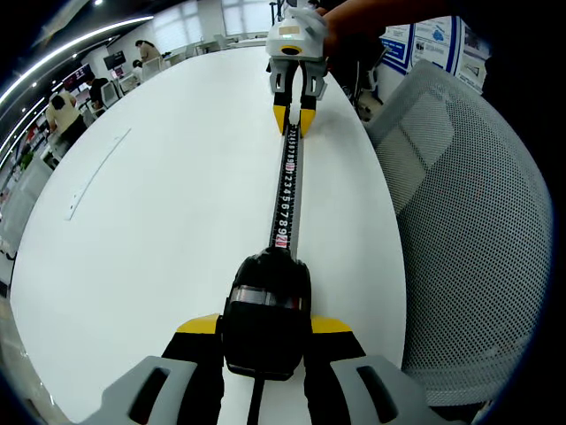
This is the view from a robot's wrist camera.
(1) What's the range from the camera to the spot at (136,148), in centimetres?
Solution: ~30.7 centimetres.
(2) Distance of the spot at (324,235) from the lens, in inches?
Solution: ~7.6 inches.
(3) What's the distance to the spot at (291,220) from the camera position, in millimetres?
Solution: ~200 millimetres.
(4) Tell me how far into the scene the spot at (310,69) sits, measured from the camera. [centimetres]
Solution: ~20.6 centimetres.
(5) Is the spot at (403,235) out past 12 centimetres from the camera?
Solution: Yes.
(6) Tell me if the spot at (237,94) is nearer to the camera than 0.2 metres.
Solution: No.
